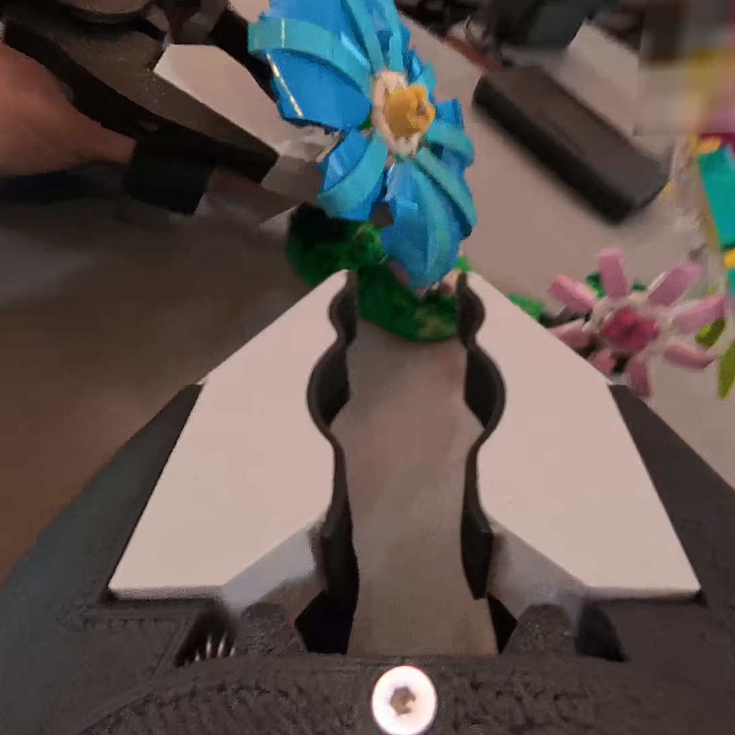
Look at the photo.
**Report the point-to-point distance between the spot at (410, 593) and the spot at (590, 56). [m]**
0.453 m.

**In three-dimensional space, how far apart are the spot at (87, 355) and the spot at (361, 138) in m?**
0.123 m.

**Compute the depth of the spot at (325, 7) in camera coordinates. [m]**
0.155 m.

